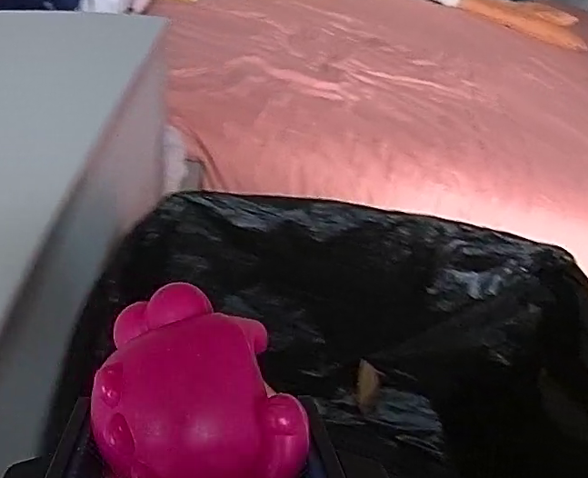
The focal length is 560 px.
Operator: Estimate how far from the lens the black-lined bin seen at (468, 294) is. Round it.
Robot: I'd say 40 centimetres.
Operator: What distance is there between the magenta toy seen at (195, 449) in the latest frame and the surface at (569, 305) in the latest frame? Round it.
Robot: ~35 centimetres
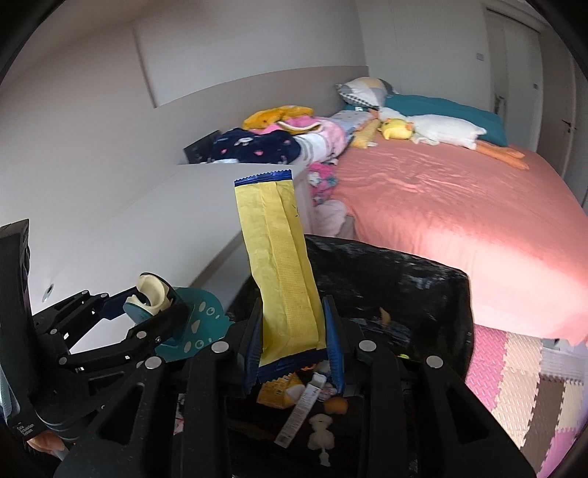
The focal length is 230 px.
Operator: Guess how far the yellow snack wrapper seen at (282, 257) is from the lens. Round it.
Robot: Around 13 centimetres.
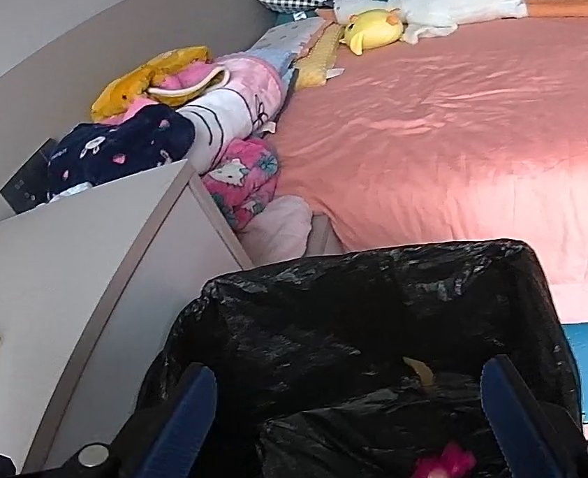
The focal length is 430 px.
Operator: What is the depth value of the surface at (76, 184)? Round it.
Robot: Somewhere near 66 centimetres.
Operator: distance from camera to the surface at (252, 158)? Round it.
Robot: The depth is 84 centimetres.
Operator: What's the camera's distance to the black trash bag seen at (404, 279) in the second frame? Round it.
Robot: 33 centimetres from the camera.
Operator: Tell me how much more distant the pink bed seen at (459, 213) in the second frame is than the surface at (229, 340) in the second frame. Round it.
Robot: Roughly 57 centimetres farther from the camera.
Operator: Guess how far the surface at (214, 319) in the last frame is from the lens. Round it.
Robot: 42 centimetres, roughly.
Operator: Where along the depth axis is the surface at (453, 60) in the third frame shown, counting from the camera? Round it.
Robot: 107 centimetres or so.
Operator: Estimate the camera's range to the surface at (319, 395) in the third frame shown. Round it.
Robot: About 46 centimetres.
